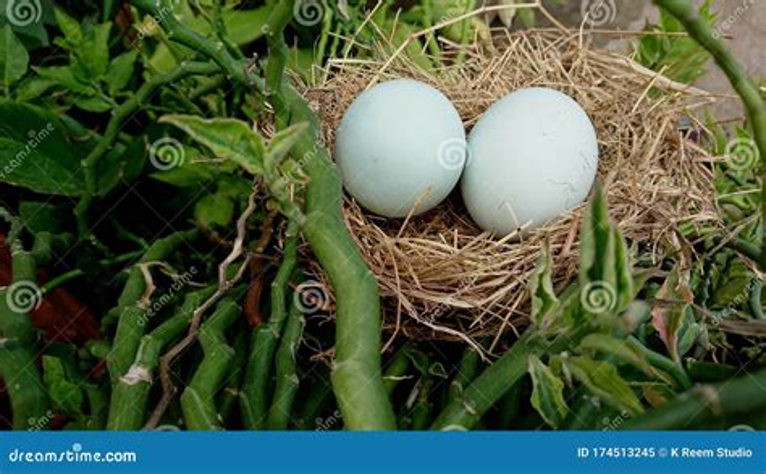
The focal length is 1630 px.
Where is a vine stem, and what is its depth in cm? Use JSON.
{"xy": [206, 306], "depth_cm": 59.2}
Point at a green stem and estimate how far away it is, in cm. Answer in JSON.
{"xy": [267, 340], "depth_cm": 59.0}
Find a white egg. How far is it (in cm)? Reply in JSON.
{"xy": [529, 160], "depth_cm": 66.0}
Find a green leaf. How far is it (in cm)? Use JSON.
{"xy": [223, 139], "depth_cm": 51.5}
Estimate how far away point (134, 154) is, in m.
0.678
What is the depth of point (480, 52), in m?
0.756
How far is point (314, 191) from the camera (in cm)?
58.1
